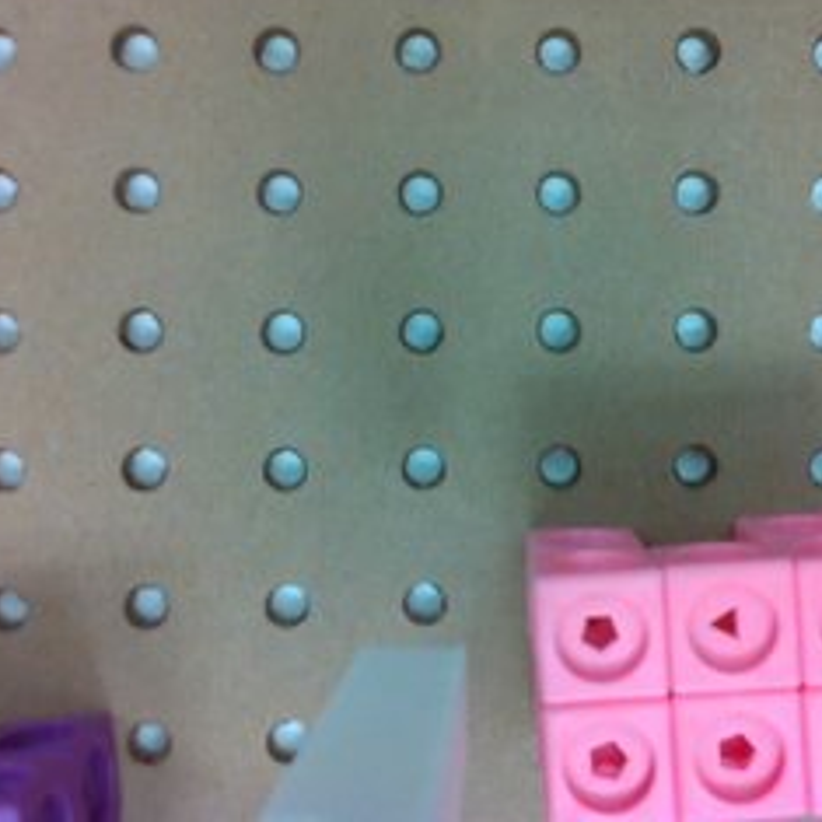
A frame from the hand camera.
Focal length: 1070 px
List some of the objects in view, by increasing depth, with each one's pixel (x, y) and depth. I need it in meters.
1. pink block: [596, 613]; 0.162 m
2. pink block: [732, 620]; 0.162 m
3. pink block: [599, 760]; 0.165 m
4. pink block: [739, 757]; 0.167 m

